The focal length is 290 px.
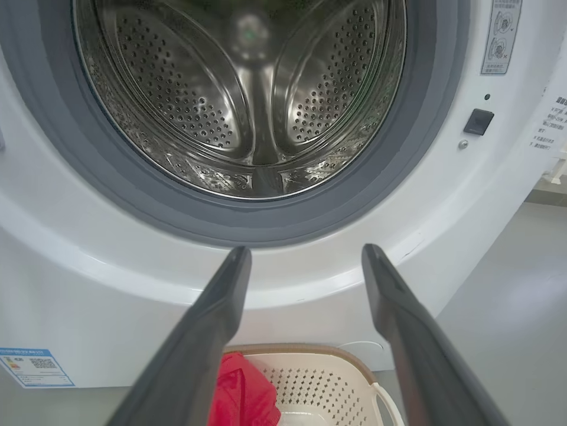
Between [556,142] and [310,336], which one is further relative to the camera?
[310,336]

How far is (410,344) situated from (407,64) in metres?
0.246

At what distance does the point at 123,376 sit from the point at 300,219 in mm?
332

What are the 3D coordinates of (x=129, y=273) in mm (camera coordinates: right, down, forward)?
(-156, 61, 304)

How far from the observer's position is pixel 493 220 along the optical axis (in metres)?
0.292

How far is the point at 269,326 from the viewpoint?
14.27 inches

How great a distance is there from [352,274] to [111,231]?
0.823 feet

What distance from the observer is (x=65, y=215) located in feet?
0.847

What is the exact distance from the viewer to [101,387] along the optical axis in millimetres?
435

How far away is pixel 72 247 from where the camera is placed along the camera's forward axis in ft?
0.905

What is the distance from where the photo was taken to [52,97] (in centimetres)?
20.0

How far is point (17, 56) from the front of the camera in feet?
0.593

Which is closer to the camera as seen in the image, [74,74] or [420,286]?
[74,74]

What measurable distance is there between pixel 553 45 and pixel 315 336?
0.387 meters

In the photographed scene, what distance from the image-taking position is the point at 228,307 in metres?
0.086

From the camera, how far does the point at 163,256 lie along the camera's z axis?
0.300 m

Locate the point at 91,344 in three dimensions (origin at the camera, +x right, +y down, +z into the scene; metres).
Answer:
(-0.225, 0.154, 0.352)

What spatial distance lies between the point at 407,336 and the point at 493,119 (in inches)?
10.17

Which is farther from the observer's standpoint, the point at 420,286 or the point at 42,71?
the point at 420,286

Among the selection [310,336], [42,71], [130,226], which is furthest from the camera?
[310,336]

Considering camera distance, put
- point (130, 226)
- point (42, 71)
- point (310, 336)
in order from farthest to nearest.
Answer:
point (310, 336)
point (130, 226)
point (42, 71)

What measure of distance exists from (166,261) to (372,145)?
24.0 centimetres

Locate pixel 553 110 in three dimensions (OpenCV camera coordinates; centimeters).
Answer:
(22.9, -8.7, 22.1)
